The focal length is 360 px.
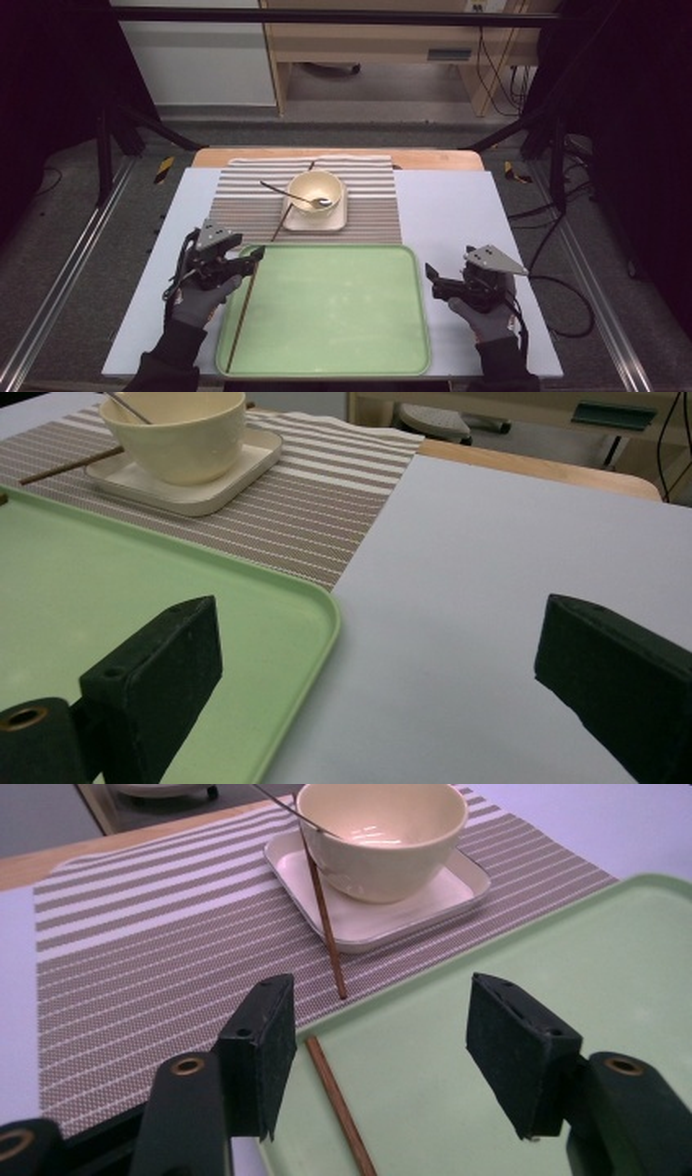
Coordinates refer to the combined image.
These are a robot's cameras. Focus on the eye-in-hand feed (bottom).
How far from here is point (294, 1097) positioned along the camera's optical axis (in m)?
0.184

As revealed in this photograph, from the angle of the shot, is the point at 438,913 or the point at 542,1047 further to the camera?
the point at 438,913

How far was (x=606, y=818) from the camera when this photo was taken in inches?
14.91

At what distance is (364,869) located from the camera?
0.751ft

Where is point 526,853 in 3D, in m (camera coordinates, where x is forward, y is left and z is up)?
(0.334, -0.170, 0.120)

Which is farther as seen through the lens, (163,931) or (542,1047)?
(163,931)

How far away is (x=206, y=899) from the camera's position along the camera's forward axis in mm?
284

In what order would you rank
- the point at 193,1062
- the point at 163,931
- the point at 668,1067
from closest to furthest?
1. the point at 193,1062
2. the point at 668,1067
3. the point at 163,931

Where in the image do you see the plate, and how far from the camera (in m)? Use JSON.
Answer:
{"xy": [384, 924], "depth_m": 0.266}

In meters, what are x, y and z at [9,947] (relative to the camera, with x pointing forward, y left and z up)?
(0.250, 0.240, 0.023)

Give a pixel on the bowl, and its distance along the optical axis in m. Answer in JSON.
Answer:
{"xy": [379, 828], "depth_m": 0.303}

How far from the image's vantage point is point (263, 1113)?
74 millimetres

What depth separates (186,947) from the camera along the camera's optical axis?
25.1cm

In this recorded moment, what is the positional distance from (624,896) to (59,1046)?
42.1 centimetres

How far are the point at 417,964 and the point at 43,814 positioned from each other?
1.333 m

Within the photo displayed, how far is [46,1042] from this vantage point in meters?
0.204

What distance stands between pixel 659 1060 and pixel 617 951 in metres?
0.087

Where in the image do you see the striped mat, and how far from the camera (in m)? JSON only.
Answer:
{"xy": [147, 972], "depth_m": 0.237}

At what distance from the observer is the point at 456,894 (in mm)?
288

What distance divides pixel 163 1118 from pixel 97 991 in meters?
0.216
